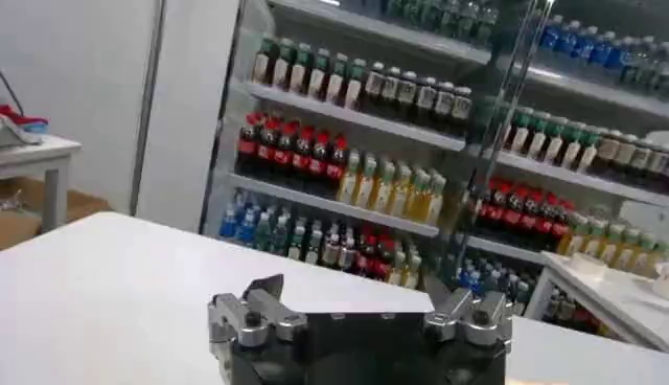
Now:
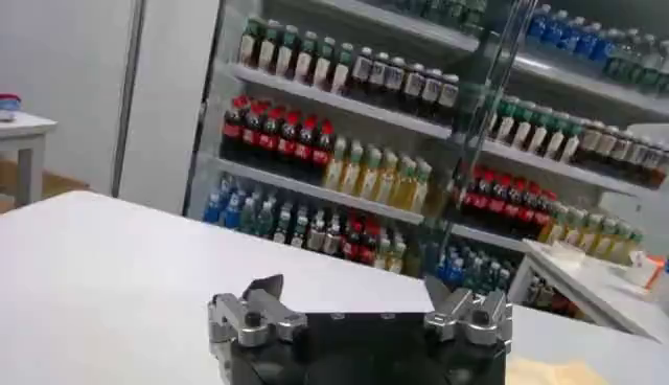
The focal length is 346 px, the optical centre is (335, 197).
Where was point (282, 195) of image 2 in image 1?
[297, 209]
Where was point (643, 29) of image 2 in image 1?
[658, 37]
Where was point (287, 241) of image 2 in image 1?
[303, 255]
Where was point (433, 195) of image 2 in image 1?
[448, 207]
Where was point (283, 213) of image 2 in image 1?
[298, 228]
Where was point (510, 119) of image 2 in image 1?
[525, 130]
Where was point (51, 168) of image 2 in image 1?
[75, 187]
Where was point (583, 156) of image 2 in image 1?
[601, 165]
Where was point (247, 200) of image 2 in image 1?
[262, 215]
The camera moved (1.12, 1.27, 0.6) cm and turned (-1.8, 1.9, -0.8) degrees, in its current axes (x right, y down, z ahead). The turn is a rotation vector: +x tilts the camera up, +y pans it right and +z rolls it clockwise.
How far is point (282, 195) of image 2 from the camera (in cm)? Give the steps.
In image 1: (297, 209)
Lens distortion: small
Corrected for the turn = (297, 209) rotated by (1.8, -1.9, 0.8) degrees = (285, 198)
Parallax in x = 285 - 282 = 3 px, too small to triangulate
Estimated depth ~ 155.8 cm
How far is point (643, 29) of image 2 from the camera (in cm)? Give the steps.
In image 1: (658, 37)
Lens distortion: small
Corrected for the turn = (658, 37) rotated by (1.8, -1.9, 0.8) degrees = (644, 33)
Parallax in y = 33 - 29 = 4 px, too small to triangulate
Estimated depth ~ 143.7 cm
